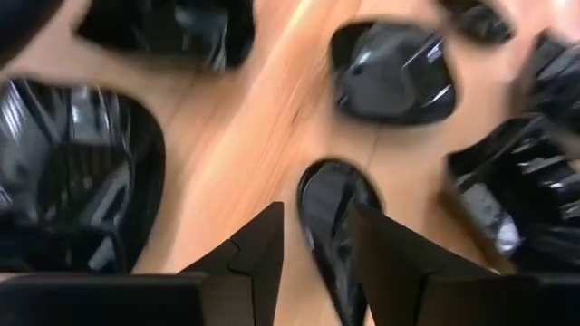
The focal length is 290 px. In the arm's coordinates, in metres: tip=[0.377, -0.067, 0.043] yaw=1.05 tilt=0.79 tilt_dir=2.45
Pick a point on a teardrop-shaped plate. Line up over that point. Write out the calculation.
Teardrop-shaped plate: pixel (332, 196)
Spot straight below the gripper: (294, 242)
Gap right in the picture ≈ 0.017 m
Gap up in the picture ≈ 0.022 m
Picture right, in the arm's axes = (cos(yaw), sin(yaw)) = (cos(1.05), sin(1.05)) = (0.498, 0.867)
Picture up, in the arm's axes = (-sin(yaw), cos(yaw)) = (-0.867, 0.498)
Move = gap right × picture right + gap up × picture up = 0.017 × (0.498, 0.867) + 0.022 × (-0.867, 0.498) = (-0.011, 0.026) m
Goal = tip + move = (0.377, -0.067) + (-0.011, 0.026) = (0.366, -0.041) m
Distance to move = √((-0.011)² + 0.026²) = 0.028 m
Lined up to begin with (within 0.02 m)? 0.028 ≥ 0.02, so no
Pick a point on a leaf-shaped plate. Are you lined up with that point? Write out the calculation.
Leaf-shaped plate: pixel (394, 73)
Spot straight below the gripper: (294, 242)
Gap right in the picture ≈ 0.061 m
Gap up in the picture ≈ 0.103 m
Picture right, in the arm's axes = (cos(yaw), sin(yaw)) = (cos(1.05), sin(1.05)) = (0.498, 0.867)
Picture up, in the arm's axes = (-sin(yaw), cos(yaw)) = (-0.867, 0.498)
Move = gap right × picture right + gap up × picture up = 0.061 × (0.498, 0.867) + 0.103 × (-0.867, 0.498) = (-0.059, 0.104) m
Goal = tip + move = (0.377, -0.067) + (-0.059, 0.104) = (0.318, 0.037) m
Distance to move = √((-0.059)² + 0.104²) = 0.120 m
Lined up (within 0.02 m)? 0.120 ≥ 0.02, so no
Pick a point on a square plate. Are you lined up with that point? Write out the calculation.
Square plate: pixel (72, 172)
Spot straight below the gripper: (294, 242)
Gap right in the picture ≈ -0.101 m
Gap up in the picture ≈ 0.022 m
Picture right, in the arm's axes = (cos(yaw), sin(yaw)) = (cos(1.05), sin(1.05)) = (0.498, 0.867)
Picture up, in the arm's axes = (-sin(yaw), cos(yaw)) = (-0.867, 0.498)
Move = gap right × picture right + gap up × picture up = -0.101 × (0.498, 0.867) + 0.022 × (-0.867, 0.498) = (-0.069, -0.077) m
Goal = tip + move = (0.377, -0.067) + (-0.069, -0.077) = (0.308, -0.144) m
Distance to move = √((-0.069)² + (-0.077)²) = 0.103 m
Lined up (within 0.02 m)? 0.103 ≥ 0.02, so no
